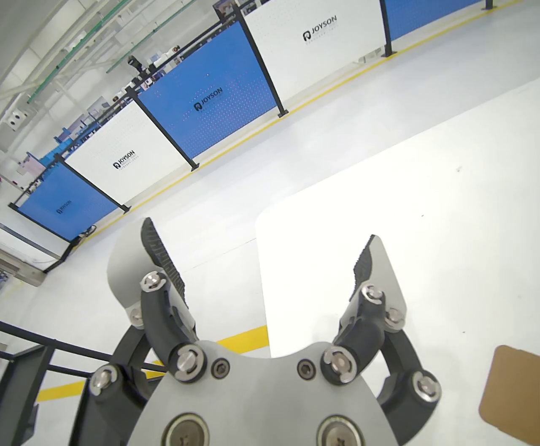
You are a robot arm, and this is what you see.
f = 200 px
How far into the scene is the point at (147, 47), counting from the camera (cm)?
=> about 362.6 centimeters
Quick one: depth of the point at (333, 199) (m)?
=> about 0.407 meters
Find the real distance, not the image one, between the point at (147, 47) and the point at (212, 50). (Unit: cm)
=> about 289.9 centimeters
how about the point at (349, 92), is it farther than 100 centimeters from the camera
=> yes
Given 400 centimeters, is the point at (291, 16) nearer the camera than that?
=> yes
